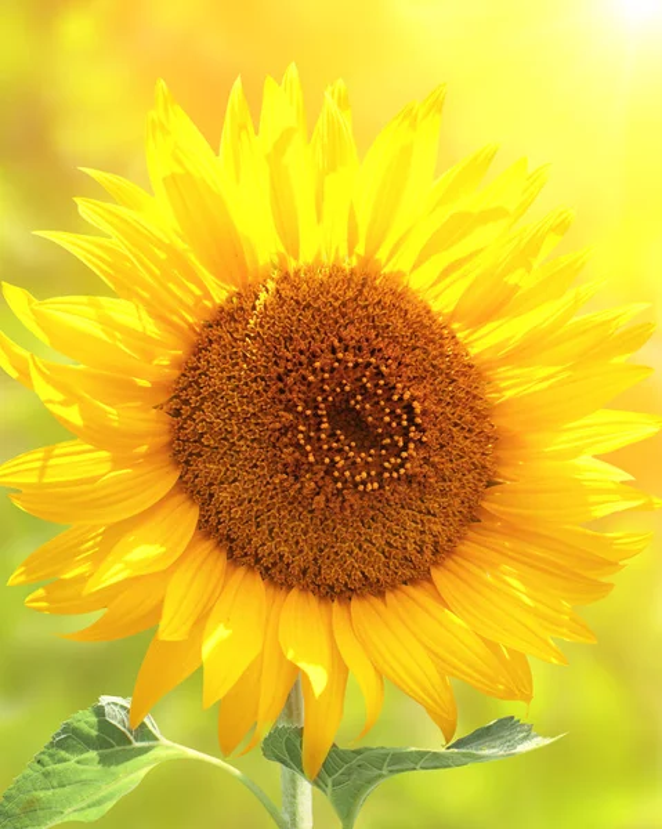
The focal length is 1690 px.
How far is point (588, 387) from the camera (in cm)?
58.4
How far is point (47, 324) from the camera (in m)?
0.546
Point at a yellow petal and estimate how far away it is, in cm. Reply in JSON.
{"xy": [194, 189], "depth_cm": 55.2}
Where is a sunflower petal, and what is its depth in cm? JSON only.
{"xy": [322, 706], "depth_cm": 54.2}
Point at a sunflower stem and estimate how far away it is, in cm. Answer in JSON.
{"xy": [292, 779], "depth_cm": 59.0}
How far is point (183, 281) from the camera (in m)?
0.558
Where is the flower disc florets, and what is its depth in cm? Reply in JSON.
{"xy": [332, 433], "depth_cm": 56.7}
